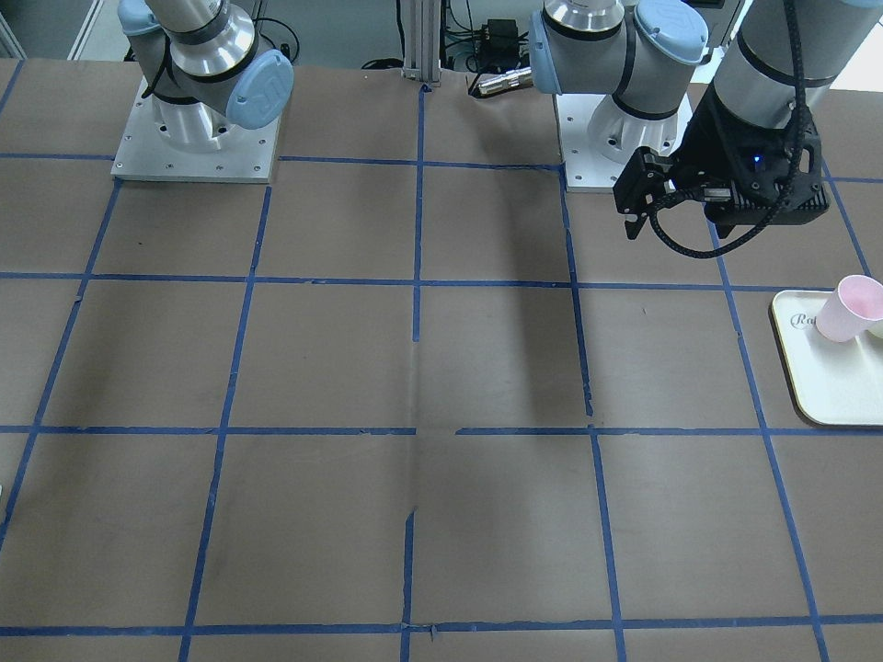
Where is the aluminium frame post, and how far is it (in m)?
(422, 18), 1.090 m
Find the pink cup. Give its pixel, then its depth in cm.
(858, 302), 93.4 cm
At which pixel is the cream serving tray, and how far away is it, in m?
(848, 383), 0.915 m
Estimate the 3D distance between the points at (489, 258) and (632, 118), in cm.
33.2
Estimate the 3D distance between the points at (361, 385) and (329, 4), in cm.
198.2
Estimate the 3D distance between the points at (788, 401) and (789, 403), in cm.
0.3
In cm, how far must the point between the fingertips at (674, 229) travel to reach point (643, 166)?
11.9
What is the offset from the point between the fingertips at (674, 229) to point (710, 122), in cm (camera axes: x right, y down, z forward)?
-2.1, -5.6, -14.7
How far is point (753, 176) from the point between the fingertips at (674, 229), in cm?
17.9
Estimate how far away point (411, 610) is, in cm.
74.1
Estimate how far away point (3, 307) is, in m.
0.914
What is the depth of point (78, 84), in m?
1.153
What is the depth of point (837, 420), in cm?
88.8
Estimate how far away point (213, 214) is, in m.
1.018
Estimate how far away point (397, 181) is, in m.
1.067
